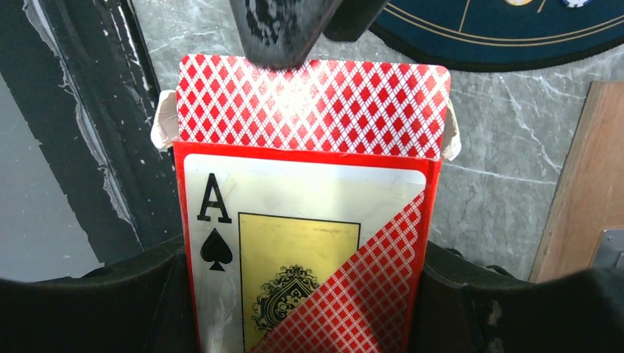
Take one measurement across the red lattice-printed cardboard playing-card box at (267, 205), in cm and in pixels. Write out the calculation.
Actual size ≈ 6.3 cm
Endpoints: (180, 202), (431, 213)
Apparent size = √((431 − 180)² + (213 − 202)²) = 251 px
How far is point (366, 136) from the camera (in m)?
0.07
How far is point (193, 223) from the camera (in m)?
0.08
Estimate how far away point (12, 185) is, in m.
0.31
